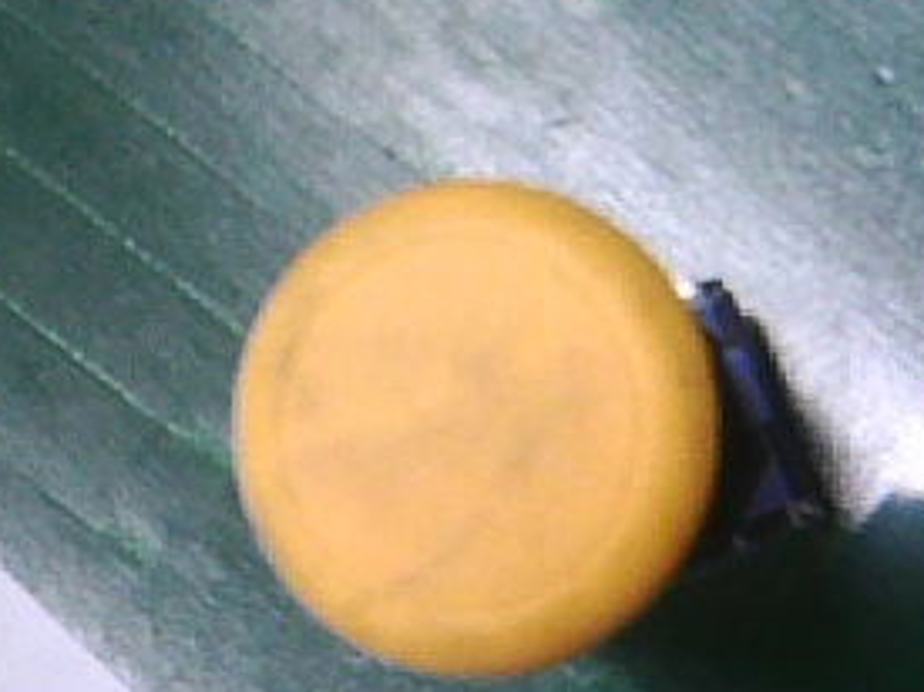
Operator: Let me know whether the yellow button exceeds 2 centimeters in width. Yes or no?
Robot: Yes.
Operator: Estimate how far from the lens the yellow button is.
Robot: 13.9 centimeters.
